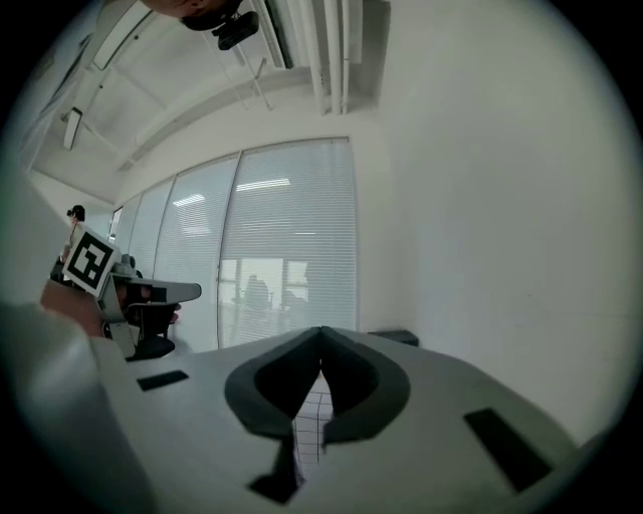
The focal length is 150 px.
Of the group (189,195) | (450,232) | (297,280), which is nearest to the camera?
(450,232)

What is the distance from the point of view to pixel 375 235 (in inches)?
38.41

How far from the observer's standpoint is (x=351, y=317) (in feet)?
3.109

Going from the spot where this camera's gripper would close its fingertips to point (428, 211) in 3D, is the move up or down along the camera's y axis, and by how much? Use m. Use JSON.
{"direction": "up", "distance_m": 0.257}

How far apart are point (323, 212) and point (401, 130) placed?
0.777 meters

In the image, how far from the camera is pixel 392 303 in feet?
2.936

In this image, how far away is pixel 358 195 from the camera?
3.389 ft

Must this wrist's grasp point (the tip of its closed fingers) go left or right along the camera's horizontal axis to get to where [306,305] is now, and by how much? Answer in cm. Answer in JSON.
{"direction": "left", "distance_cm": 9.3}

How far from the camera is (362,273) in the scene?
0.950 meters

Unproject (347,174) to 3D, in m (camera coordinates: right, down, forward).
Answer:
(0.198, -0.634, 1.095)

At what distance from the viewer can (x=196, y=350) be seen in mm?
1030

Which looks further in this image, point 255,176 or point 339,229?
point 255,176

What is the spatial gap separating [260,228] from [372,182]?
909 mm

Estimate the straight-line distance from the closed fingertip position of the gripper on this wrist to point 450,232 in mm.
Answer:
624

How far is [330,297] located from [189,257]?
1.319 m

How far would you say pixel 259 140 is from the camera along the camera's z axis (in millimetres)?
1243

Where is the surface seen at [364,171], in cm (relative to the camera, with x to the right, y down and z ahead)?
(32.6, -64.7, 105.8)

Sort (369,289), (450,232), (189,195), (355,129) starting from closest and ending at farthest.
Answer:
(450,232)
(369,289)
(355,129)
(189,195)

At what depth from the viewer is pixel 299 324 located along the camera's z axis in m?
0.976

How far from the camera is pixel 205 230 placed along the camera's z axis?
3.798 feet

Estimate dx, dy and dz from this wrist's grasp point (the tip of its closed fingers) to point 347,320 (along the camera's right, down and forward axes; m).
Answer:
(0.174, 0.380, 0.841)

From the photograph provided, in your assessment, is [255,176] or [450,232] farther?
[255,176]

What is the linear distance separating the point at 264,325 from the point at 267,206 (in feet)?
2.957

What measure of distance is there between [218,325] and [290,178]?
52.65 inches

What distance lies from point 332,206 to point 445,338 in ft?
3.304

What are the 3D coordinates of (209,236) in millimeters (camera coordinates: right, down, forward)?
(-975, -163, 1140)

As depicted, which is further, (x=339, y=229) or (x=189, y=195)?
(x=189, y=195)
